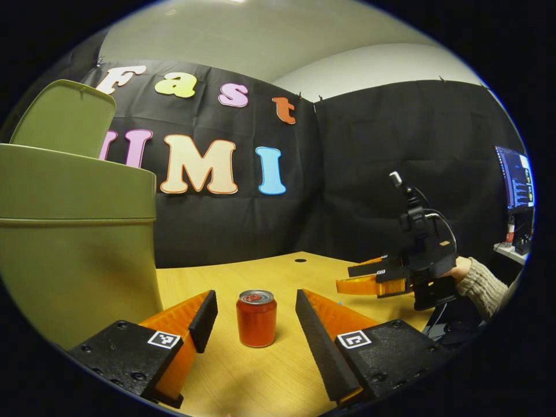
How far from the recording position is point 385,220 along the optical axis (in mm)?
838

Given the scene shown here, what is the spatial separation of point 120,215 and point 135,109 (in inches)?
33.37

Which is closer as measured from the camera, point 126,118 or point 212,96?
point 126,118

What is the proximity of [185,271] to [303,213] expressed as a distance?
716 mm

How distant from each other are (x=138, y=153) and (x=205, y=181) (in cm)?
33.2

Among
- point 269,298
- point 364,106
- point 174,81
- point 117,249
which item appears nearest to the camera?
point 117,249

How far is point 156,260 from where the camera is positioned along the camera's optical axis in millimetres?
579

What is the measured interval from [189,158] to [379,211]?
3.142ft

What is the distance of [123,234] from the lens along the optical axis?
9.6cm

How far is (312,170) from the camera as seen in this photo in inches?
44.15

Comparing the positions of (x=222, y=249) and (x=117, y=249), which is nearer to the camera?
(x=117, y=249)

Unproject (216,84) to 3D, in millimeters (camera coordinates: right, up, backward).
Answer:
(-330, 829, -801)

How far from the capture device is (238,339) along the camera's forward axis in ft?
0.827

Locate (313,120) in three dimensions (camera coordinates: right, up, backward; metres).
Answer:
(0.279, 0.743, -1.221)

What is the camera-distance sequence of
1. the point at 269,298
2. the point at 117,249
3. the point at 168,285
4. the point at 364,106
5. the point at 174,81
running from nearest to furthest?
the point at 117,249
the point at 269,298
the point at 168,285
the point at 174,81
the point at 364,106

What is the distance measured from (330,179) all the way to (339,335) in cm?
110.5

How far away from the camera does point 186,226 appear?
66.8 centimetres

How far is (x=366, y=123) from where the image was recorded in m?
0.915

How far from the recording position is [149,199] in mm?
123

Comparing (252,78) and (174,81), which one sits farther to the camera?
(252,78)

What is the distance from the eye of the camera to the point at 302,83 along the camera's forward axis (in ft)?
4.763

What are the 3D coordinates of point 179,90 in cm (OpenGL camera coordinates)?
(-48.6, 70.3, -65.9)

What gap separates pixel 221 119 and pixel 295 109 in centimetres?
62.1
